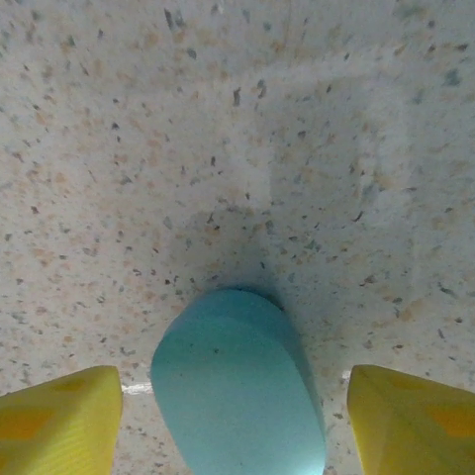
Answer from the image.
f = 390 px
Work out how the tool tip must move in its own frame to touch the teal case at pixel [237, 397]. (in inches)
Right by 0.0in; down by 0.1in; back by 0.1in.
